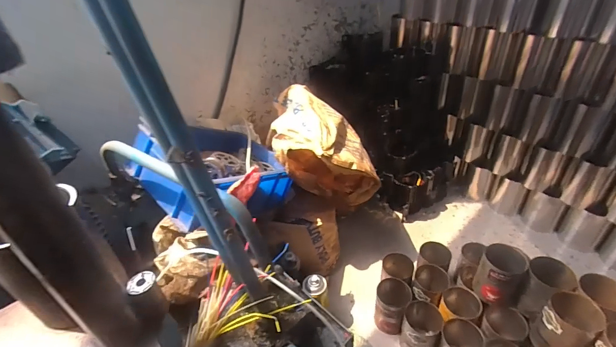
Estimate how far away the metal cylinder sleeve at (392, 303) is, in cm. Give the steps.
Endpoints: (392, 277), (392, 334)
Real size ≈ 15.9 cm
Size in pixels = 334 - 277 = 57 px
Focal length ≈ 320 px
Depth = focal length × real size / size in pixels = 320 × 15.9 / 57 = 89.3 cm
